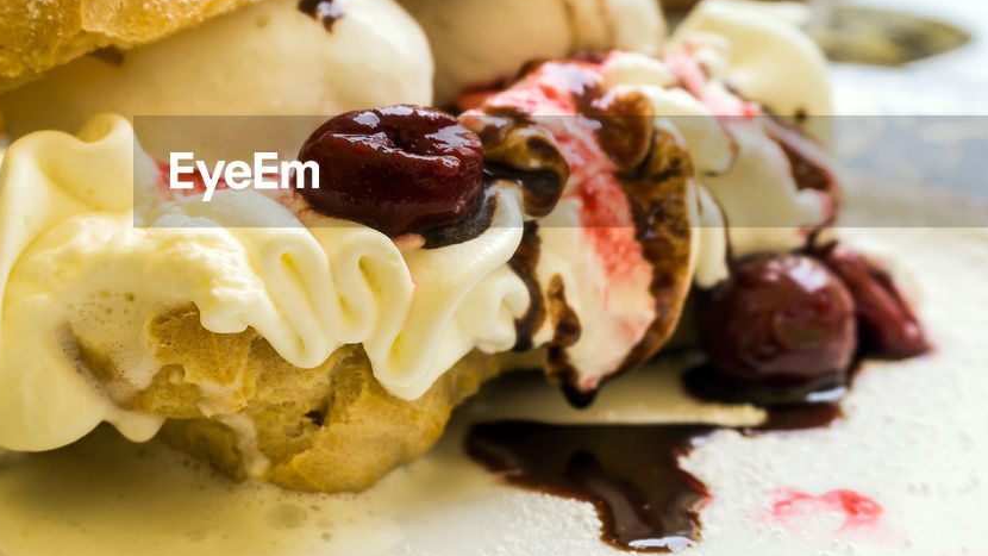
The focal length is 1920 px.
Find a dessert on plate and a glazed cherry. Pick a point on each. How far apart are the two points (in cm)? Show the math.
Dessert on plate: at (405, 139), depth: about 22.2 cm
Glazed cherry: at (395, 168), depth: about 21.9 cm
Offset across the image: about 0.4 cm
Depth offset = 22.2 - 21.9 = 0.3 cm
Straight-line distance = sqrt(offset across the image^2 + depth offset^2) = sqrt(0.4^2 + 0.3^2) = 0.5 cm
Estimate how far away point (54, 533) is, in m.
0.218
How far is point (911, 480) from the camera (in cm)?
23.1
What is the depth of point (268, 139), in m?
0.237
